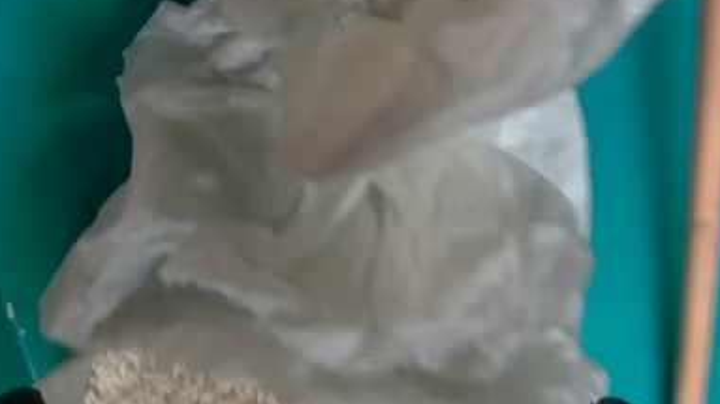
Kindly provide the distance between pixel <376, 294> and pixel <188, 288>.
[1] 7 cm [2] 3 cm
[2]
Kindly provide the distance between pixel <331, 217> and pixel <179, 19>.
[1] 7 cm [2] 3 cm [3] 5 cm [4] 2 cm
[3]
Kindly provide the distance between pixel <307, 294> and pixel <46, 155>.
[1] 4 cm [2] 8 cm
[2]
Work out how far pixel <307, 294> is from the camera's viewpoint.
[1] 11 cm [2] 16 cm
[1]
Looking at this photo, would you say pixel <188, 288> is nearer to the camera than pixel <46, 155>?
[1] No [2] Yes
[2]
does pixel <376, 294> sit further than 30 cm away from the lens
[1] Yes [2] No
[2]
